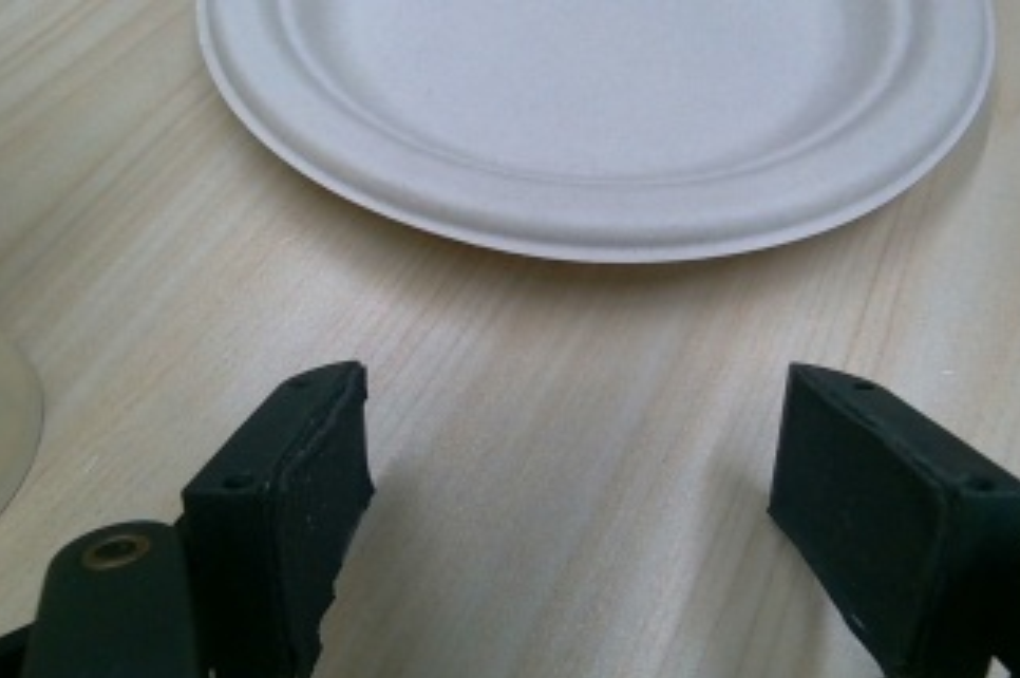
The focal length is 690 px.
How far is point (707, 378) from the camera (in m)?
0.121
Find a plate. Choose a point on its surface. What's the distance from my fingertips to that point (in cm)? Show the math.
Where the fingertips would meet: pixel (575, 426), depth ~ 11.4 cm
Plate: pixel (584, 131), depth ~ 14.9 cm
Forward = object depth - fingertip depth = 14.9 - 11.4 = 3.5 cm
Right of the fingertips ~ 0.5 cm
Down from the fingertips ~ -6.2 cm
Distance = sqrt(forward**2 + right**2 + down**2) = sqrt(3.5**2 + 0.5**2 + (-6.2)**2) = 7.1 cm
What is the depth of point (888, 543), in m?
0.072
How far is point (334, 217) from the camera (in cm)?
13.7
